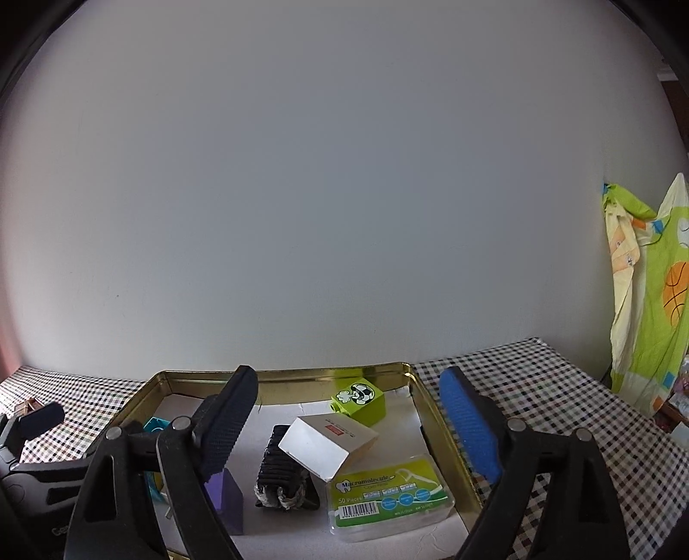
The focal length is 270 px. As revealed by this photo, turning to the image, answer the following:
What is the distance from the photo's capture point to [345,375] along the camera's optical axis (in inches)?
9.43

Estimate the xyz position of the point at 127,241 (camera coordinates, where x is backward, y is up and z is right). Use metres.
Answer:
(-0.239, 0.068, -0.272)

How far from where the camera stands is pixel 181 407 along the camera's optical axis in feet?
0.715

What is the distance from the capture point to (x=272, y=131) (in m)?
0.235

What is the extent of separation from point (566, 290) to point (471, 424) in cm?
42.2

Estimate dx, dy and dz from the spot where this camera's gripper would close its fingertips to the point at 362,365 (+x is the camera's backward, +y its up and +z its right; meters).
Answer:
(-0.182, -0.047, 0.018)

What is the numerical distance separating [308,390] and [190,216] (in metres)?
0.225

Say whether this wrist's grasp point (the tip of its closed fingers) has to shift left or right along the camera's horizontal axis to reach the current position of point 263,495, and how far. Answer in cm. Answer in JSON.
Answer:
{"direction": "left", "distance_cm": 4.7}

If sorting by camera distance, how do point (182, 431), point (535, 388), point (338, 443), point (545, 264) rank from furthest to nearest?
point (545, 264), point (535, 388), point (338, 443), point (182, 431)

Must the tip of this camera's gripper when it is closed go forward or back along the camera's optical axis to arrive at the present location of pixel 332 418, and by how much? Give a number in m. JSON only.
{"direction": "forward", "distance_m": 0.032}

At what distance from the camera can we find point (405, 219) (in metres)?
0.277

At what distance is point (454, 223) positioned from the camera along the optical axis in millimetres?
284

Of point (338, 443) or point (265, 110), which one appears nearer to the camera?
point (338, 443)

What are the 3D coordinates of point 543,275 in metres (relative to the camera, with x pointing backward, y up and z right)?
(-0.320, 0.032, 0.297)

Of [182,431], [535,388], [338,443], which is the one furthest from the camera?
[535,388]

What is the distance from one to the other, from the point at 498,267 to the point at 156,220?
42.6 cm

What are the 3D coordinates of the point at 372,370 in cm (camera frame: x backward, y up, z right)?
(-24.0, -7.0, 2.3)

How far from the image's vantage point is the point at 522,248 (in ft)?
0.999

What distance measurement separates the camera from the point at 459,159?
0.872ft

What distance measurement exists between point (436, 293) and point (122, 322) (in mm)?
412

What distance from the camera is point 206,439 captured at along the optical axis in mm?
63

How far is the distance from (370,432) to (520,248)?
1.009 feet

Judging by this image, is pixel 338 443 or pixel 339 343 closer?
pixel 338 443

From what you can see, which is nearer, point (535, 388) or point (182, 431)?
point (182, 431)

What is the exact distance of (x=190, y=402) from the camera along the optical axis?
226 mm

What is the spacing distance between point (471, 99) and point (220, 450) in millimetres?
406

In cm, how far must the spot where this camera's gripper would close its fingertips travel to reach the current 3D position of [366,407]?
9.0
